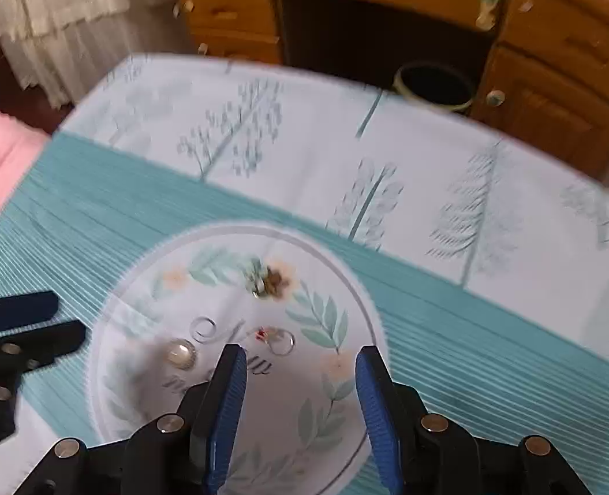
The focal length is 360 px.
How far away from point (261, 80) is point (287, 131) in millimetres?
85

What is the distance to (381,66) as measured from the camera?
908 millimetres

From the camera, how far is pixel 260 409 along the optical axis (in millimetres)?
196

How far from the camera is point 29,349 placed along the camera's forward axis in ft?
0.379

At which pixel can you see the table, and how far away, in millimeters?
[484,335], 202 millimeters

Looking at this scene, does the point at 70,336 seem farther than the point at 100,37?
No

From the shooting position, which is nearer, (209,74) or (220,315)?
(220,315)

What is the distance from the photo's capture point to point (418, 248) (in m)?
0.233

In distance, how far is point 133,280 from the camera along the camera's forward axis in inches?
9.56

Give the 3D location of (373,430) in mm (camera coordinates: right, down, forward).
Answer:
(19, 50, 87)

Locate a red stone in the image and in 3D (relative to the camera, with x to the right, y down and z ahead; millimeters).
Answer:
[277,337], at (-16, 56, 215)

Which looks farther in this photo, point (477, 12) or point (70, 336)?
point (477, 12)

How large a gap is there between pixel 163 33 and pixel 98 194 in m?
0.949

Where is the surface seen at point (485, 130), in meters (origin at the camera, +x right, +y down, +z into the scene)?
(0.162, -0.107, 0.278)

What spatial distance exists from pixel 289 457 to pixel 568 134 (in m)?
0.799

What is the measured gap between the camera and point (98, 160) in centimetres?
30.7

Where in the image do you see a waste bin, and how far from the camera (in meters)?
[432,84], 0.853 meters

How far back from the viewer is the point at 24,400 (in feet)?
0.672

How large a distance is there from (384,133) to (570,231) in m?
0.176

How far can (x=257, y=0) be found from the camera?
72.5cm
